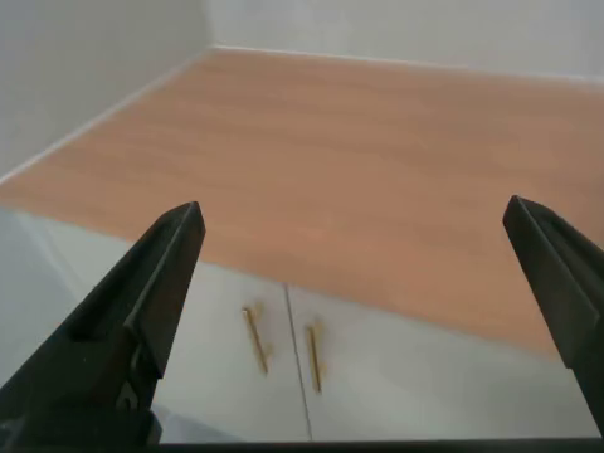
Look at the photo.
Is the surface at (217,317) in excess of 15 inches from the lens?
Yep.
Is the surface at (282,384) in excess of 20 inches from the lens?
Yep.
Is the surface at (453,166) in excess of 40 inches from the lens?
Nope.
